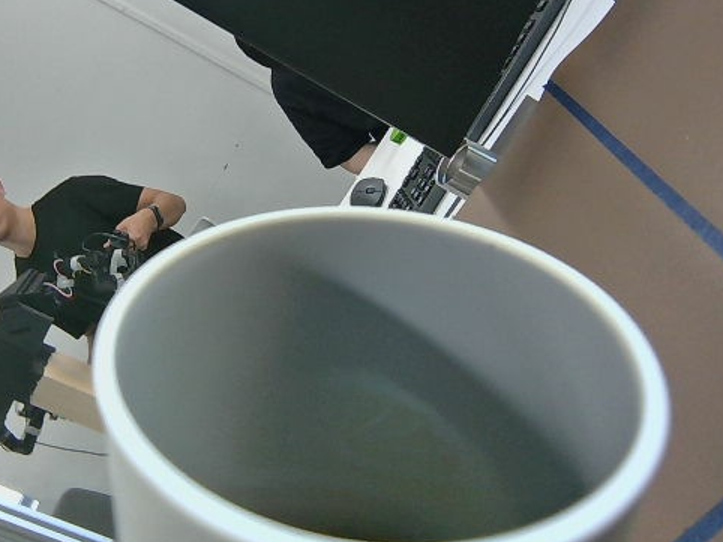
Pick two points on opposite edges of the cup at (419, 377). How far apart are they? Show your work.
Actual span ≈ 8.7 cm
Opposite edges: (95, 377), (662, 377)
Span in pixels = 662 − 95 = 567 px
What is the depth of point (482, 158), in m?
0.698
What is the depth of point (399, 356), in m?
0.151
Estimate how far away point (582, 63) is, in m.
0.606
